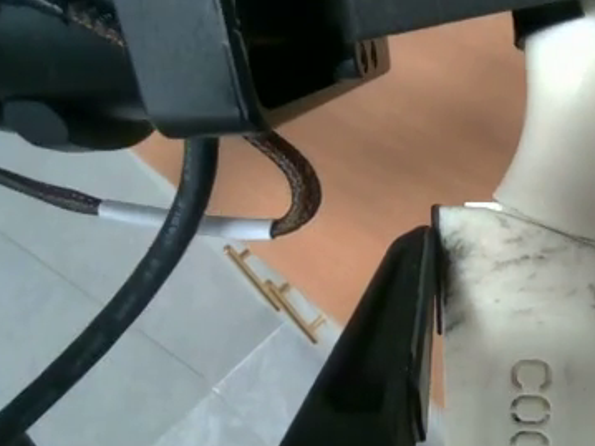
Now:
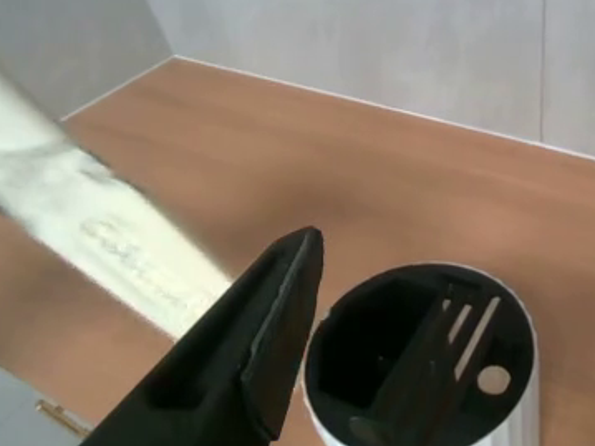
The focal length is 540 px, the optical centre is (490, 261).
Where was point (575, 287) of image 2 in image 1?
out of view
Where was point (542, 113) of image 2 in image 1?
out of view
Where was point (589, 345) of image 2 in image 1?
out of view
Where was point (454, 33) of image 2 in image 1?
out of view
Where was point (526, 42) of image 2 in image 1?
out of view
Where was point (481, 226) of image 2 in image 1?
out of view
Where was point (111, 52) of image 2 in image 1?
out of view
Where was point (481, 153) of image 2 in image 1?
out of view
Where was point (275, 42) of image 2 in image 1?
out of view
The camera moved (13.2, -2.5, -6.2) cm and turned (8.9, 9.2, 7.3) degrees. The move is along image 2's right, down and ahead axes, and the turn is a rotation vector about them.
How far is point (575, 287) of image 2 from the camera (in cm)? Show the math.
Same point in image 1: out of view, so can't triangulate
Estimated depth ~ 62.8 cm
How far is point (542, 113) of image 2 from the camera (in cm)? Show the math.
Same point in image 1: out of view, so can't triangulate
Estimated depth ~ 73.3 cm
